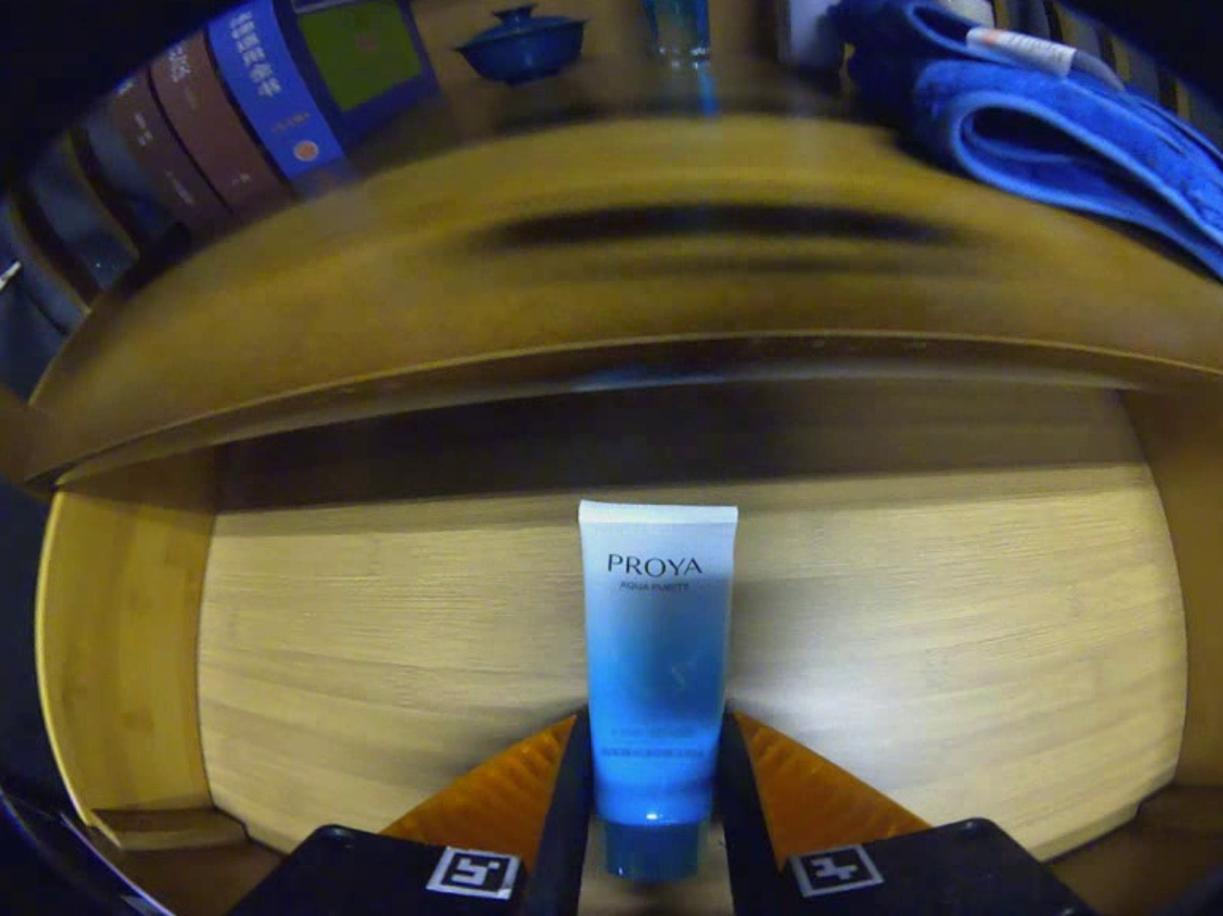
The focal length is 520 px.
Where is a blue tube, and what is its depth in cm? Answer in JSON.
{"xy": [656, 546], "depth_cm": 11.8}
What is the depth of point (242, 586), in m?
0.192
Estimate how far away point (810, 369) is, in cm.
7.4
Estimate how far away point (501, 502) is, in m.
0.194
